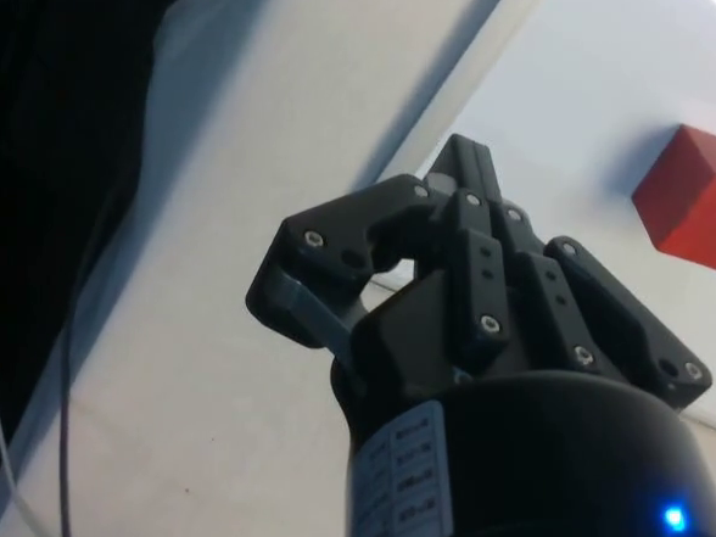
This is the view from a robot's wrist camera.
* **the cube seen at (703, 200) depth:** 0.35 meters
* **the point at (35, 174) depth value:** 1.04 meters
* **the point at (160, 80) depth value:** 0.42 meters
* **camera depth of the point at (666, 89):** 0.37 meters
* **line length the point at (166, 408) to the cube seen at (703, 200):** 0.38 meters
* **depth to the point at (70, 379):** 0.53 meters
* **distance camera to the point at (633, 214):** 0.42 meters
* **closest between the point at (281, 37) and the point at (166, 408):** the point at (281, 37)
